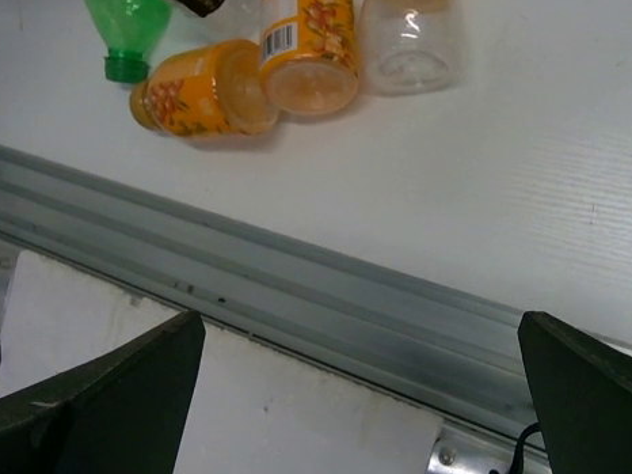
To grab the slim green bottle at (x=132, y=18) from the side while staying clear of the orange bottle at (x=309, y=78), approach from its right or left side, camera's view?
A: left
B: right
A
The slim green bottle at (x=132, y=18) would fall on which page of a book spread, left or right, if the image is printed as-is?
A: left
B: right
A
